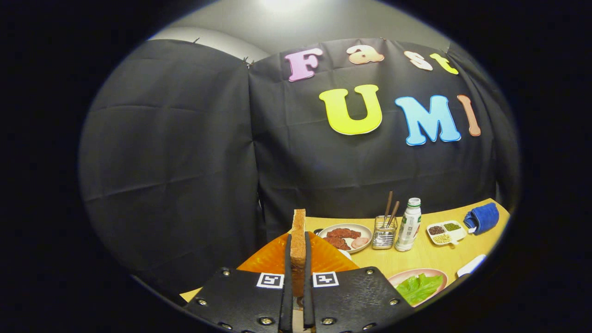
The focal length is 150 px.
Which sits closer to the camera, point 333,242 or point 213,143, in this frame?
point 333,242
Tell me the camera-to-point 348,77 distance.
The depth is 668 millimetres.
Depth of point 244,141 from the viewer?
Estimated at 870 millimetres.
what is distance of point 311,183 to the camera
Somewhere near 808 millimetres.
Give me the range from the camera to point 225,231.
Looks like 663 millimetres.
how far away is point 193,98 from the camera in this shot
It's about 539 millimetres away.
